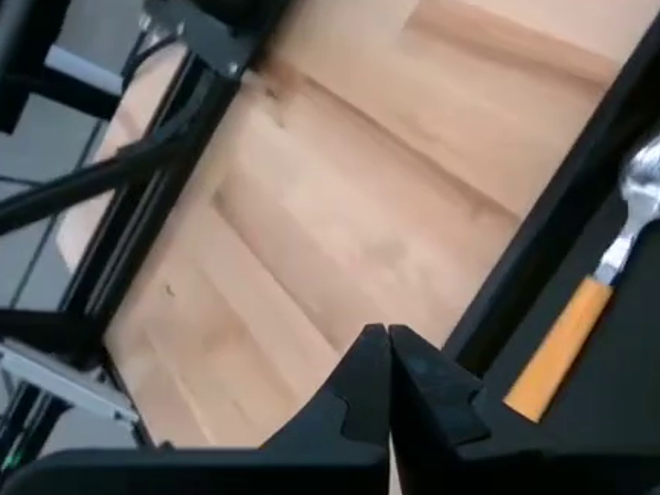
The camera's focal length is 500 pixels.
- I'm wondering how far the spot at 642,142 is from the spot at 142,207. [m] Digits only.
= 0.441
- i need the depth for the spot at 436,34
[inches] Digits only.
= 13.6
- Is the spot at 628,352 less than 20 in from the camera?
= yes
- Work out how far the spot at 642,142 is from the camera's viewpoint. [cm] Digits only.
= 24.0
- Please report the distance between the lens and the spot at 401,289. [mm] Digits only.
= 322
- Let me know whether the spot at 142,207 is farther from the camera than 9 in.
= yes
